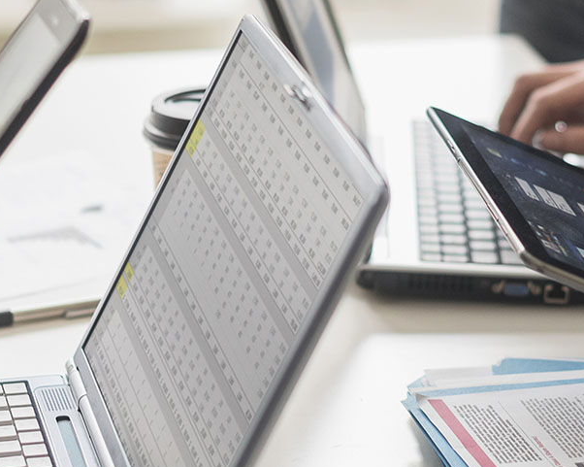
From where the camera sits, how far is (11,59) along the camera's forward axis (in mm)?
739

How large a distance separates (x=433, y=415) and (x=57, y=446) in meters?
0.24

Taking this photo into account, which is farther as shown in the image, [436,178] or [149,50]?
[149,50]

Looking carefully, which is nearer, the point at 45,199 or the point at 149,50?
the point at 45,199

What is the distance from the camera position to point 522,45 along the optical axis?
1.65 metres

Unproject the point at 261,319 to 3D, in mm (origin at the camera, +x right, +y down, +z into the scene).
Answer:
(-15, 42, 586)

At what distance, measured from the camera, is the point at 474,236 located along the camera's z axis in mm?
1032

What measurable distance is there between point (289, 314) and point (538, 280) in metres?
0.45

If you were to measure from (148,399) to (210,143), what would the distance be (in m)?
0.15

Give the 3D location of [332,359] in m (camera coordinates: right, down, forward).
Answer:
(0.03, 0.09, 0.89)

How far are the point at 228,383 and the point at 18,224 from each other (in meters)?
0.52

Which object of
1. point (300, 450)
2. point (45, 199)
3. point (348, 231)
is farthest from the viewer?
point (45, 199)

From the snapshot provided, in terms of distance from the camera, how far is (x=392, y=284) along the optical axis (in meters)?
0.97

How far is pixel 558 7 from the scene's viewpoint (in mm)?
1910

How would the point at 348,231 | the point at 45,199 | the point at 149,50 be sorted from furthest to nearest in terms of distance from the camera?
the point at 149,50 > the point at 45,199 > the point at 348,231

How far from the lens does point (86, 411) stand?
740 mm

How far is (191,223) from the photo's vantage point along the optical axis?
2.29 feet

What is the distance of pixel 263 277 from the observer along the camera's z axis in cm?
60

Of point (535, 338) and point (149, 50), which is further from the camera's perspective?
point (149, 50)

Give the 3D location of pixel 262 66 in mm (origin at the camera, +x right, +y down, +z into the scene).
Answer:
(-16, -92, 671)

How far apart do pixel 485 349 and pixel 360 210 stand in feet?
1.34

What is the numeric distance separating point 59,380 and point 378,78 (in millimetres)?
800

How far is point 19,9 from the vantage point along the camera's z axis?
10.4 feet
